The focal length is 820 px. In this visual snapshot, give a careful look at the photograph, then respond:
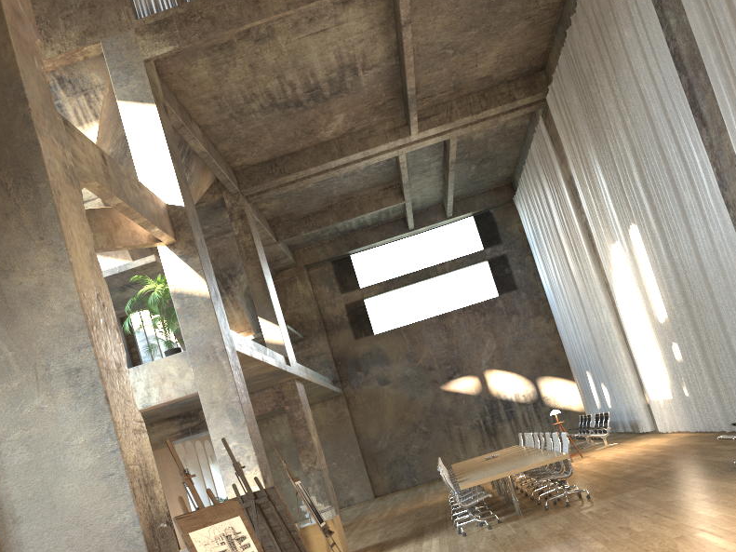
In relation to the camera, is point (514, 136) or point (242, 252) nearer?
point (242, 252)

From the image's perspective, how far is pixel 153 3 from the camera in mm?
14401

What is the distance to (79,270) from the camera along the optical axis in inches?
243

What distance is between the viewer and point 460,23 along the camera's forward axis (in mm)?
17312

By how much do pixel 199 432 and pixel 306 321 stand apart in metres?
10.1

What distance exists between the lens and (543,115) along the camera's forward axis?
22.4 m

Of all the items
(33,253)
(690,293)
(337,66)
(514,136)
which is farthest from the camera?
(514,136)

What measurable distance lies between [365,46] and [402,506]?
11.3 m

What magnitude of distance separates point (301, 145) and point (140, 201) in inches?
370

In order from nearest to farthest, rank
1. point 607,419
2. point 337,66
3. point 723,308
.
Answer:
point 723,308
point 337,66
point 607,419

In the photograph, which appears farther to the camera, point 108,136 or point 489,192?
point 489,192

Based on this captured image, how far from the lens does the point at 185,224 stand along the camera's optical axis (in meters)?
13.3

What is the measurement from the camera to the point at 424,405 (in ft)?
95.0

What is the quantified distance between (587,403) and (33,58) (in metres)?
23.1

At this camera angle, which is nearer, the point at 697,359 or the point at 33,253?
the point at 33,253

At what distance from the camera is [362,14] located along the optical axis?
15799 millimetres

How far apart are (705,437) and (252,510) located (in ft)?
35.7

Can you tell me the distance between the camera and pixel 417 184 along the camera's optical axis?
2681 cm

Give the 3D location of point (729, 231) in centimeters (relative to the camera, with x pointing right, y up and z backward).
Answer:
(538, 65, -1237)

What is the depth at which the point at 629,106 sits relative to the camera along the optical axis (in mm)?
15058

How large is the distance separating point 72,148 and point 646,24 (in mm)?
8946

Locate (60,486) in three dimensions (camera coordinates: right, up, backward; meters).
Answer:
(-2.23, -1.52, -5.77)

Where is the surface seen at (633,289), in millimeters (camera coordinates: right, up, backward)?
(5797, -297, -17993)
